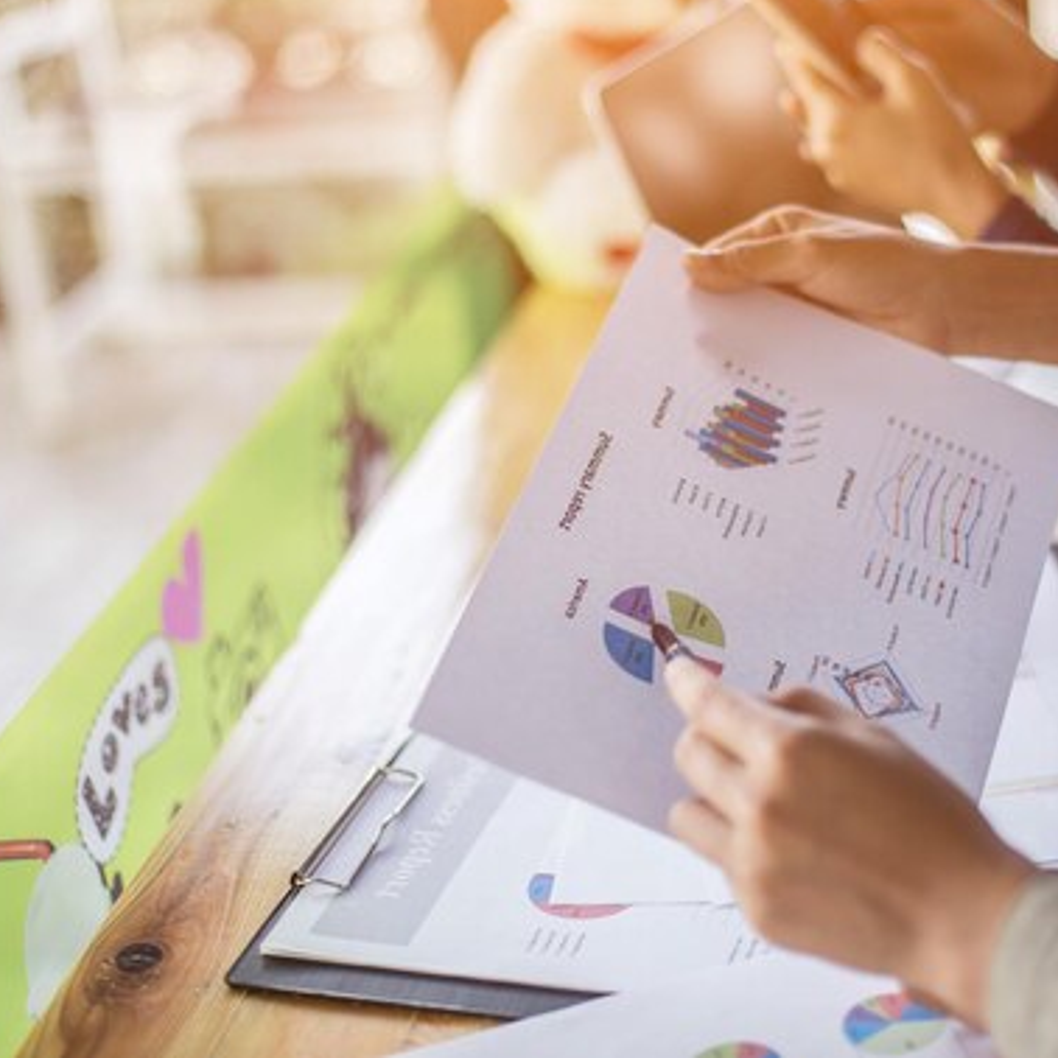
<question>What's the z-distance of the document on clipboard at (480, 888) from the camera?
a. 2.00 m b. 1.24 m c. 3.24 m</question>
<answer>b.</answer>
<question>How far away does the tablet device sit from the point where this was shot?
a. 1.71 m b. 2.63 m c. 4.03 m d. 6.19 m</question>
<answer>a.</answer>
